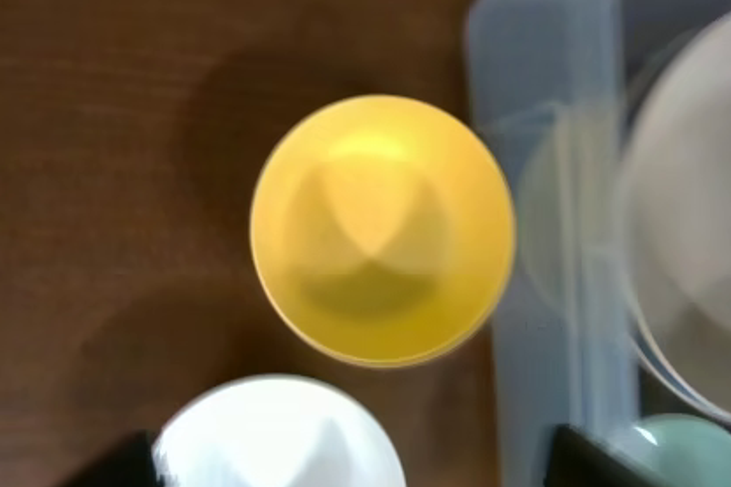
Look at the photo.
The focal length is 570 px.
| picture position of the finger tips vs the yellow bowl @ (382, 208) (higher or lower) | Lower. |
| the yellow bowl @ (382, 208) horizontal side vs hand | Right. |
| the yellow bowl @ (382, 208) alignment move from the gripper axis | 1.2 centimeters right, 3.8 centimeters down. |
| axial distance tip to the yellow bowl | 21.0 centimeters. |
